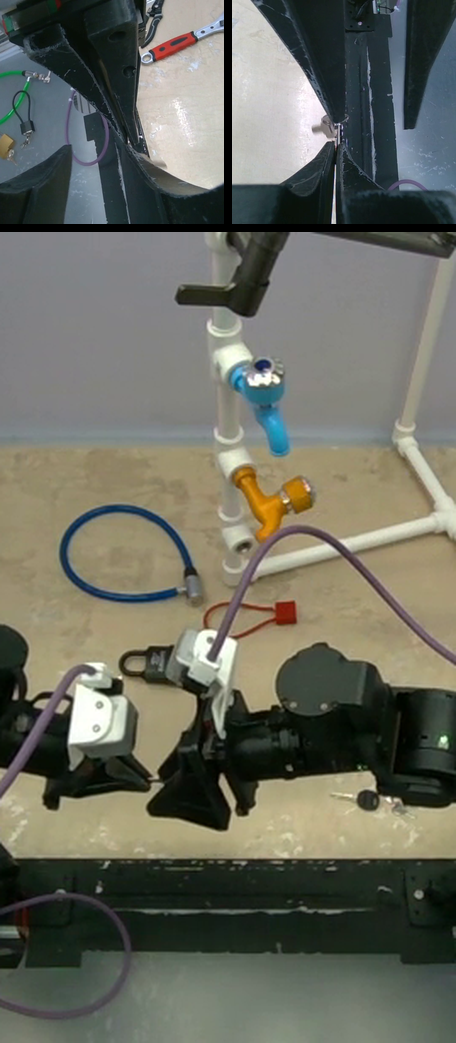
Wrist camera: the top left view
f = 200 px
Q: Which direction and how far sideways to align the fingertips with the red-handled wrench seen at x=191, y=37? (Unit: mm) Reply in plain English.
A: The sideways correction needed to align the end effector with the red-handled wrench seen at x=191, y=37 is 214 mm to the right.
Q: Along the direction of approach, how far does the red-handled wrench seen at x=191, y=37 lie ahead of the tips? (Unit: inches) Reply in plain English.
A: To be level with the red-handled wrench seen at x=191, y=37, the gripper must still advance 14.2 in.
